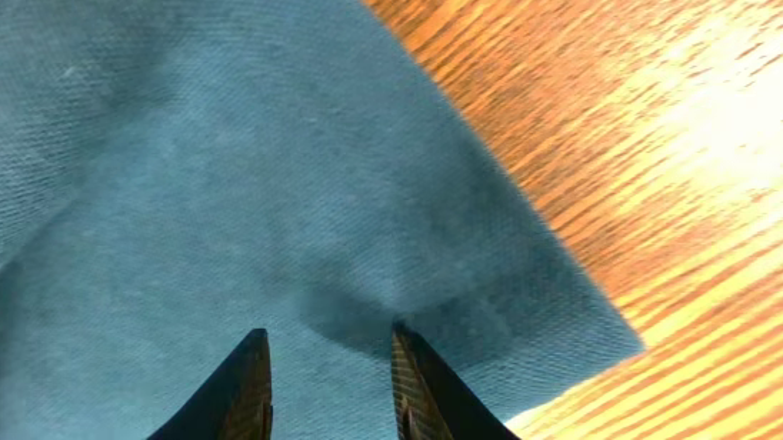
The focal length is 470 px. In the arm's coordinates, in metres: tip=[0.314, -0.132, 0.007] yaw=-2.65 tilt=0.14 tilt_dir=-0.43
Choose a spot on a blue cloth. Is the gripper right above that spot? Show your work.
Blue cloth: pixel (192, 170)
Where the gripper would land: (347, 303)
Gap right in the picture ≈ -0.036 m
Gap up in the picture ≈ 0.032 m
Picture right, in the arm's axes = (cos(yaw), sin(yaw)) = (cos(-2.65), sin(-2.65)) = (-0.882, -0.472)
Picture up, in the arm's axes = (-sin(yaw), cos(yaw)) = (0.472, -0.882)
Move = gap right × picture right + gap up × picture up = -0.036 × (-0.882, -0.472) + 0.032 × (0.472, -0.882) = (0.047, -0.011) m
Goal = tip + move = (0.314, -0.132) + (0.047, -0.011) = (0.361, -0.143) m
Distance to move = √(0.047² + (-0.011)²) = 0.048 m
Lined up (within 0.02 m)? 0.048 ≥ 0.02, so no
